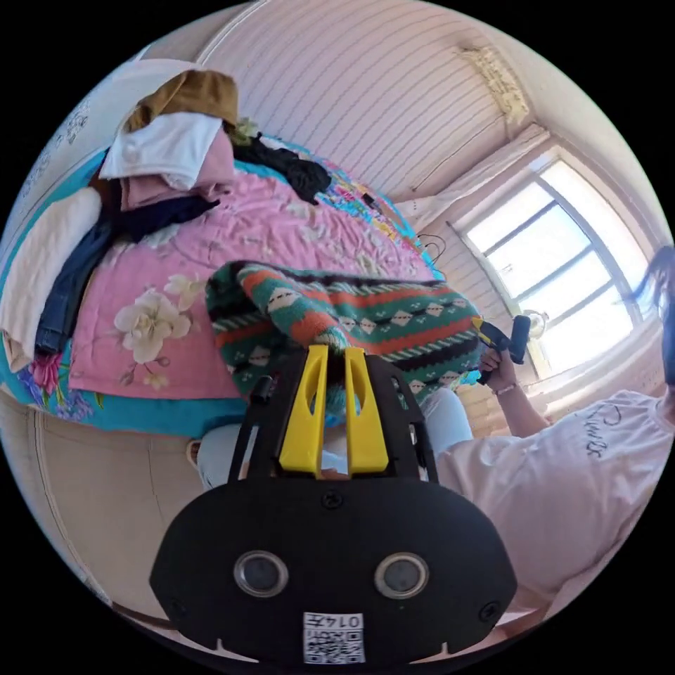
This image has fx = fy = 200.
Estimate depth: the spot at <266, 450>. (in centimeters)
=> The spot at <266, 450> sits about 6.3 centimeters away.
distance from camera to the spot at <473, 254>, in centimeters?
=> Estimated at 166.1 centimeters.
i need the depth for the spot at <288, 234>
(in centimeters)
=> About 51.1 centimeters.
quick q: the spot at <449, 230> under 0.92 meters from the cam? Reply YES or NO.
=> NO
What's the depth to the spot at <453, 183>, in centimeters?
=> Depth: 151.0 centimeters.
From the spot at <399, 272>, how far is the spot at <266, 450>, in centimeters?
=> About 93.4 centimeters.
